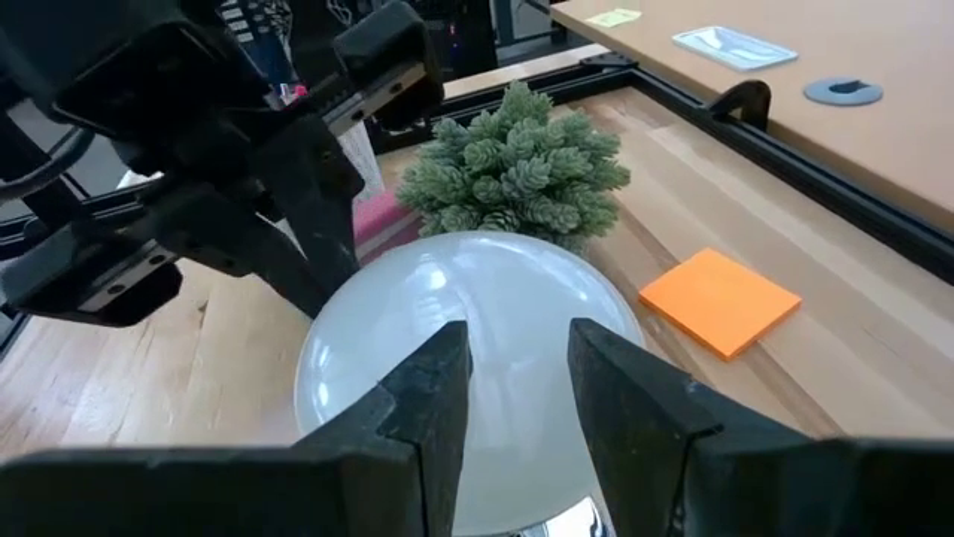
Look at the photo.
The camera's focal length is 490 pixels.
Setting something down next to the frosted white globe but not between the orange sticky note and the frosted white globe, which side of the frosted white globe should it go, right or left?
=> left
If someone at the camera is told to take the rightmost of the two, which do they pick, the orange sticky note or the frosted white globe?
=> the orange sticky note
